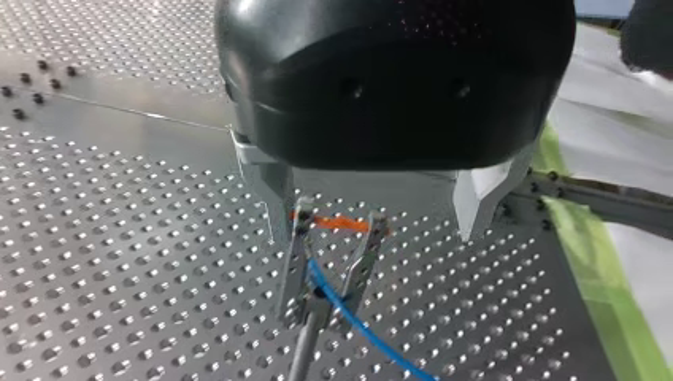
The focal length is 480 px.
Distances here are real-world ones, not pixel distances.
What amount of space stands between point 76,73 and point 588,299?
536mm

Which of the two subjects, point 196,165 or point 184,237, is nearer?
point 184,237

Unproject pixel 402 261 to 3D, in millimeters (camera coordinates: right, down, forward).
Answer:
(49, 45, 392)

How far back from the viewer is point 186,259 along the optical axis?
35.1 centimetres

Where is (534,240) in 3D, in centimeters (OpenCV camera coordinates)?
(17.6, 3.2, 44.4)

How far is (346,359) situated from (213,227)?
147 mm

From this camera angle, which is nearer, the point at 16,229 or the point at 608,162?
the point at 16,229

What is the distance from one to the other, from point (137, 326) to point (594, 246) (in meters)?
0.392

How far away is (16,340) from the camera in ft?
0.918

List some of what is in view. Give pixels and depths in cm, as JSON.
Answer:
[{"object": "orange-tabbed fork clip", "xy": [361, 265], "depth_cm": 17.7}]

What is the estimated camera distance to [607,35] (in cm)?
101.3

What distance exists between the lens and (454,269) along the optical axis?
1.294 feet

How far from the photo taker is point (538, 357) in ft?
1.130

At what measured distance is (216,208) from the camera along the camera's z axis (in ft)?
1.295

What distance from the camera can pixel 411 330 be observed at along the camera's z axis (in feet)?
1.113

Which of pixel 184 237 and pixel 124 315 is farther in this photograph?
pixel 184 237

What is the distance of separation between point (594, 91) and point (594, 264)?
1.412 feet

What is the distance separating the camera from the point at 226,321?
0.316 meters
